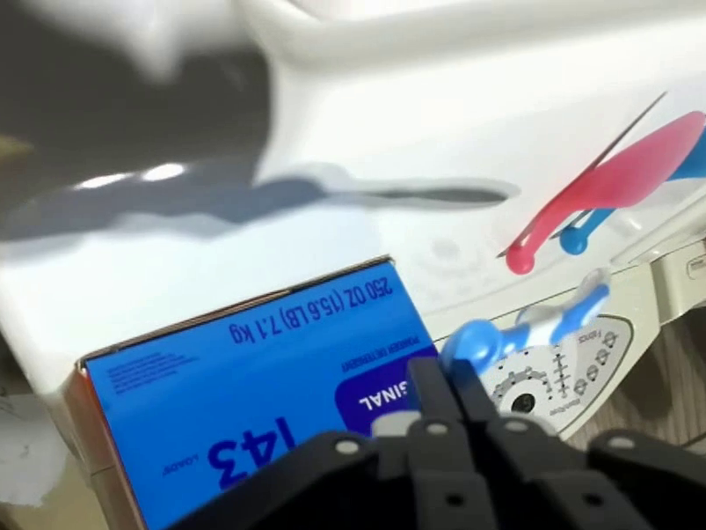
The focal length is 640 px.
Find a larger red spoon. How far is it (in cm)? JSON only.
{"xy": [614, 186], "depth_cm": 31.3}
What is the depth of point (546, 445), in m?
0.122
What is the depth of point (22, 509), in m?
0.904
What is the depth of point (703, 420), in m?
1.186
